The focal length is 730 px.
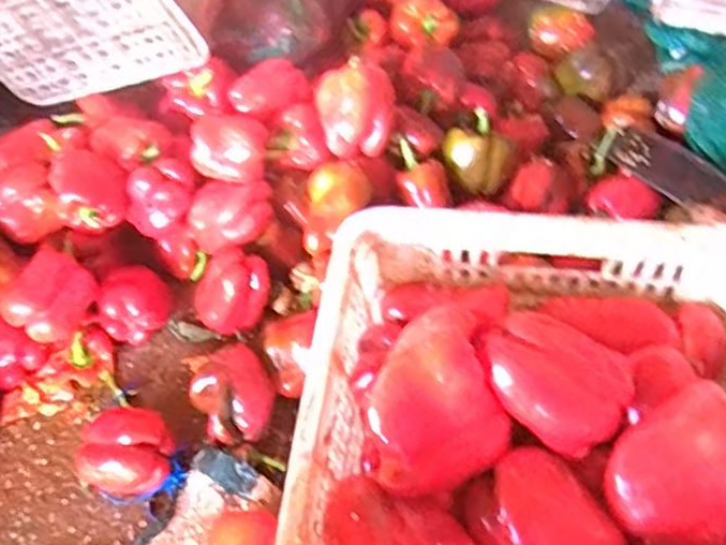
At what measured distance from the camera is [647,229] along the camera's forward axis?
58.1 cm

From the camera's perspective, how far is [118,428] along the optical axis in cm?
80.0

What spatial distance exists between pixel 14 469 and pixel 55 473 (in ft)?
0.162

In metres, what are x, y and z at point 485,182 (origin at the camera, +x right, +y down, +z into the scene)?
(0.171, -0.125, 1.017)

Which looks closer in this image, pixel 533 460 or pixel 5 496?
pixel 533 460

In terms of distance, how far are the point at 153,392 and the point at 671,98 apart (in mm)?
853

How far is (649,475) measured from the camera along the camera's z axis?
526 mm

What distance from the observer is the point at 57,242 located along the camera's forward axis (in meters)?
0.944

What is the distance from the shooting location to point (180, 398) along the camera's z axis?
95.1cm

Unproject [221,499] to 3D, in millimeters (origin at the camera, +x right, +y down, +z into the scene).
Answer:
(-161, 258, 829)

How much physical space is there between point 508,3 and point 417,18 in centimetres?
22.5

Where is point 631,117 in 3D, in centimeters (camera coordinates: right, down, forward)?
(41.4, -23.9, 112.0)

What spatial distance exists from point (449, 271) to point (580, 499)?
0.229 metres

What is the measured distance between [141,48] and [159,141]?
12.7 cm

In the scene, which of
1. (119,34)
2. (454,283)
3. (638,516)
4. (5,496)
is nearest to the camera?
(638,516)

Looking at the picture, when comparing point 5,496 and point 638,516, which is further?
point 5,496

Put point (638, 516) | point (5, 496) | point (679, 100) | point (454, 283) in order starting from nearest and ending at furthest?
point (638, 516), point (454, 283), point (5, 496), point (679, 100)

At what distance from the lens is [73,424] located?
912 mm

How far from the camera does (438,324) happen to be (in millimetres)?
569

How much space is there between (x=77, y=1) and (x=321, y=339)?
0.639 meters

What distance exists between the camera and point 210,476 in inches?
32.84

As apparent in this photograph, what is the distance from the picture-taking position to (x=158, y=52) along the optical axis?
3.271 feet

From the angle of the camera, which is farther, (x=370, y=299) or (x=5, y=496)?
(x=5, y=496)
